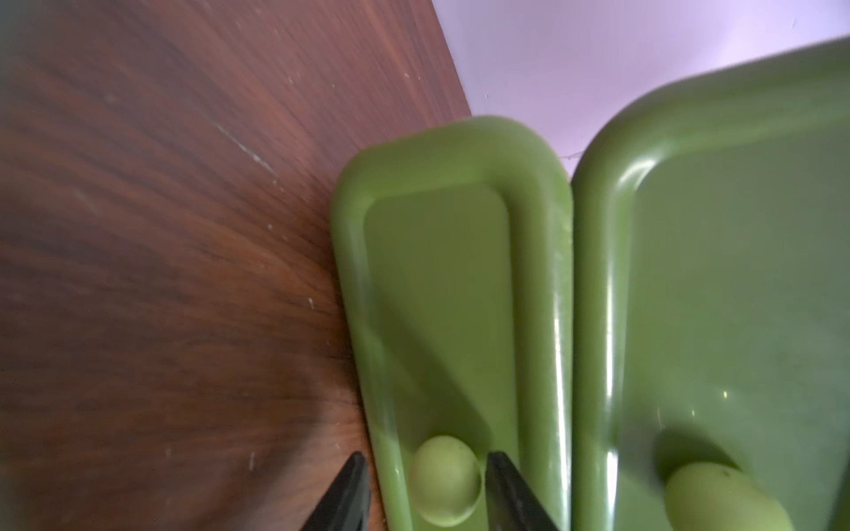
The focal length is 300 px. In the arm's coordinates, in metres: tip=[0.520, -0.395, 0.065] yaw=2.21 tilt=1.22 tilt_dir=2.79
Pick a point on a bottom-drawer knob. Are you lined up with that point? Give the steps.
Bottom-drawer knob: at (443, 480)
Going straight down, the gripper lands at: (425, 456)
Offset right in the image ~ -0.001 m
Offset up in the image ~ -0.005 m
Image right, in the arm's axes = (cos(yaw), sin(yaw)) = (cos(2.21), sin(2.21)) = (-0.597, 0.803)
Image up, in the arm's axes = (-sin(yaw), cos(yaw)) = (-0.803, -0.597)
Move = offset right * image right + offset up * image up = -0.001 * (-0.597, 0.803) + (-0.005) * (-0.803, -0.597) = (0.005, 0.002) m
New position = tip + move = (0.520, -0.395) + (0.005, 0.002) = (0.525, -0.393) m
Distance to move = sqrt(0.005**2 + 0.002**2) = 0.005 m
Lined up (within 0.02 m)? 0.005 < 0.02, so yes
